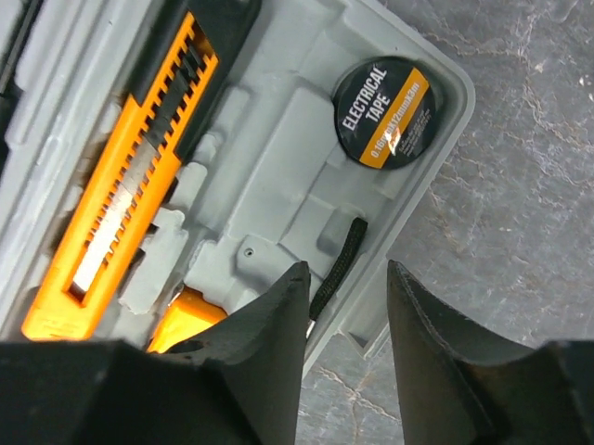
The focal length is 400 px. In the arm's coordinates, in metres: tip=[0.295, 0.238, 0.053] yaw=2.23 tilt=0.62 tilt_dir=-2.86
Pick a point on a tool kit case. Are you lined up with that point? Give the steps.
Tool kit case: pixel (270, 194)
Spot straight below the gripper: (330, 240)
Offset right in the image ≈ -0.025 m
Offset up in the image ≈ 0.025 m
Image right, in the arm's axes = (cos(yaw), sin(yaw)) = (cos(2.23), sin(2.23)) = (-0.612, 0.790)
Image up, in the arm's axes = (-sin(yaw), cos(yaw)) = (-0.790, -0.612)
Move = offset right · image right + offset up · image up = -0.025 · (-0.612, 0.790) + 0.025 · (-0.790, -0.612) = (-0.004, -0.035) m
Target = tip + move = (0.295, 0.238) + (-0.004, -0.035) = (0.291, 0.203) m
Length of the move = √((-0.004)² + (-0.035)²) = 0.035 m
Lined up (within 0.02 m)? 0.035 ≥ 0.02, so no
